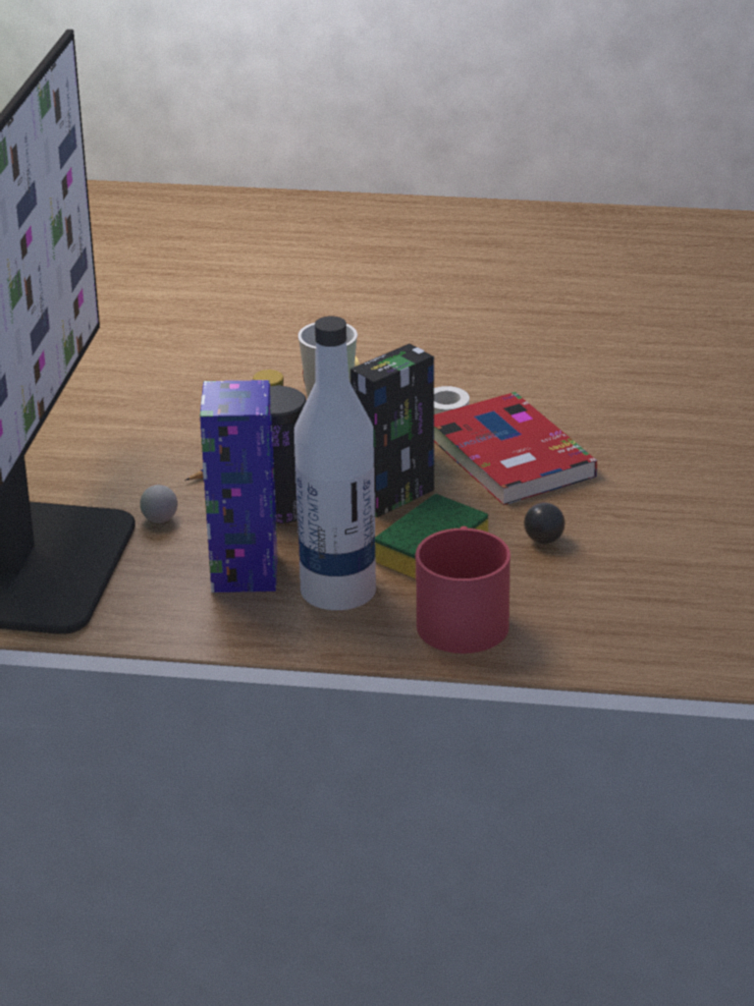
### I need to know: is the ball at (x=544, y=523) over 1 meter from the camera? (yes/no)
Yes.

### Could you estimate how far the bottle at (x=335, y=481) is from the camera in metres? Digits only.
2.25

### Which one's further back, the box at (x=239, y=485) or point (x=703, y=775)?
box at (x=239, y=485)

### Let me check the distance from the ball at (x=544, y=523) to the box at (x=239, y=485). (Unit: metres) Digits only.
0.33

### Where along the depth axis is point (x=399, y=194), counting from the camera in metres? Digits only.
3.15

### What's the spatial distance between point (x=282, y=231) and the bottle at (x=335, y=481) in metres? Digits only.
0.88

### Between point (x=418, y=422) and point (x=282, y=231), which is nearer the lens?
point (x=418, y=422)

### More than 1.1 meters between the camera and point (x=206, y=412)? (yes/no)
Yes.

